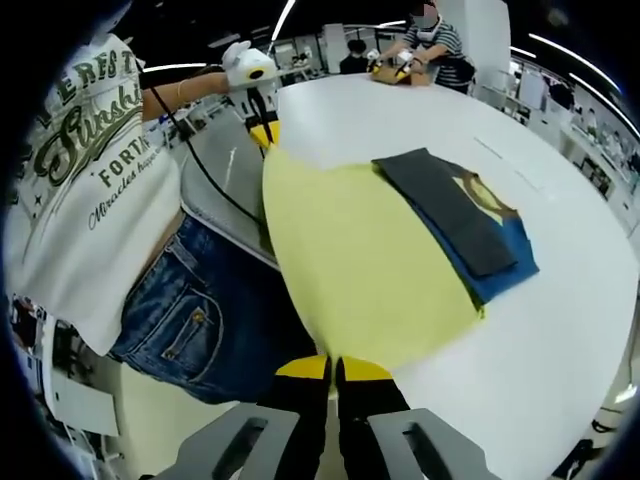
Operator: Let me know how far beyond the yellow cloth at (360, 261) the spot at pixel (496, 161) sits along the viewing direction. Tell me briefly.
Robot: 0.123 metres farther.
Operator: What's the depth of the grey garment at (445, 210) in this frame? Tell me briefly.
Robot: About 0.289 metres from the camera.
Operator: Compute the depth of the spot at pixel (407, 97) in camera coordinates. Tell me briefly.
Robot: Approximately 0.695 metres.
